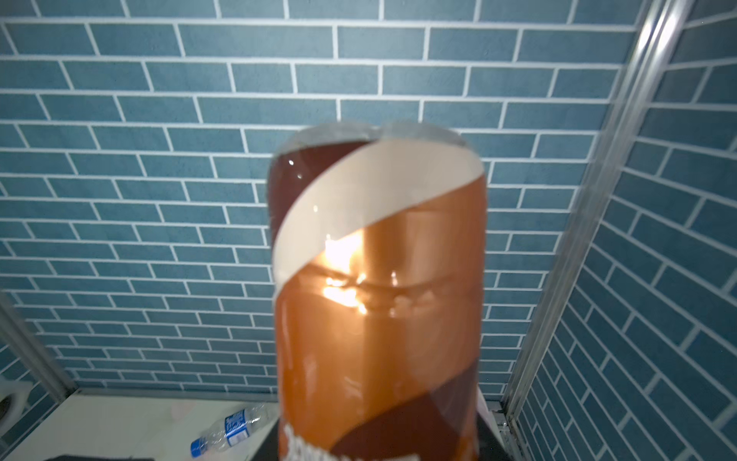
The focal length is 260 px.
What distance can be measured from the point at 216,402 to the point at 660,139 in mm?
1013

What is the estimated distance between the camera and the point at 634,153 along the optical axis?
1.279 ft

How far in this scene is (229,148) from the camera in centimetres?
42.6

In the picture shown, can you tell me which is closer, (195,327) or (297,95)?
(297,95)

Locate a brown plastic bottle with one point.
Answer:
(379, 299)

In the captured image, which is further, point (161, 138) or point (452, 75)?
point (161, 138)

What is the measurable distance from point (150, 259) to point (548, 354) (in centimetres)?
86.8

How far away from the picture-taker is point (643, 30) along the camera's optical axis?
34.7 cm

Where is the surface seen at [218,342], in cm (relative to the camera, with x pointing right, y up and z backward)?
(-38.5, -23.1, -63.9)

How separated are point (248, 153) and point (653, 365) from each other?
66.8 cm

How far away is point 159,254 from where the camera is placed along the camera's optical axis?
525mm

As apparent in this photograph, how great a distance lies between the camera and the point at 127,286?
56.6 centimetres

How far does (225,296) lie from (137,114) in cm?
34.6

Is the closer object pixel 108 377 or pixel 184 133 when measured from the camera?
pixel 184 133

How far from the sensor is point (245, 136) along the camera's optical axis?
1.369 ft

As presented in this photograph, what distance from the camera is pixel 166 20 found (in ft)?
1.157

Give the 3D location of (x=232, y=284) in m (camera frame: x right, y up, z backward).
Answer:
(-0.305, -0.087, -0.556)

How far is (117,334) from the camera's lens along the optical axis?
633 millimetres

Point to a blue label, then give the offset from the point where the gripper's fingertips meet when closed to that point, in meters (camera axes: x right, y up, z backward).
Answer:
(231, 431), offset (-0.316, -0.341, -0.477)
